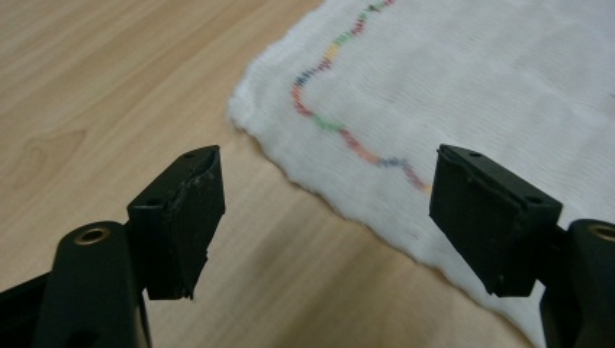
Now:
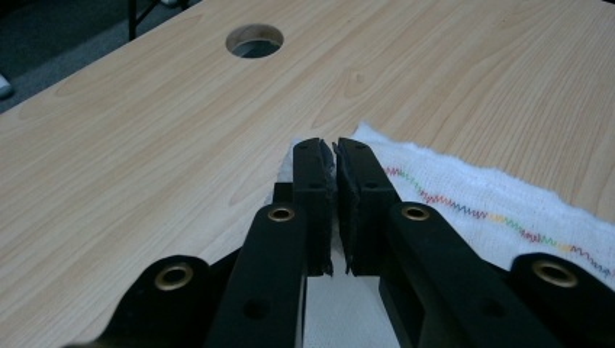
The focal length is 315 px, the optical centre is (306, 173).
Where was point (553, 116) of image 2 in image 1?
out of view
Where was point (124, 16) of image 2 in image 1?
out of view
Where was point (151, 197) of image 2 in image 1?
out of view
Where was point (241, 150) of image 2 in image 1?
out of view
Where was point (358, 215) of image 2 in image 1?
on the gripper
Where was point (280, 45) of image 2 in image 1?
out of view
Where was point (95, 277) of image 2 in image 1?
out of view
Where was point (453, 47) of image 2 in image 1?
out of view
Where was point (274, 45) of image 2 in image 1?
out of view
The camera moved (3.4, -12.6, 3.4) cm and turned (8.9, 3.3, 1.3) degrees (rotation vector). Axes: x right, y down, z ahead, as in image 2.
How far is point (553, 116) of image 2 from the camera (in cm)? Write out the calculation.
Match in image 1: out of view, so can't triangulate
Estimated depth ~ 22.1 cm
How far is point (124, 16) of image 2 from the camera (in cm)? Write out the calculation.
Match in image 1: out of view, so can't triangulate
Estimated depth ~ 139.9 cm
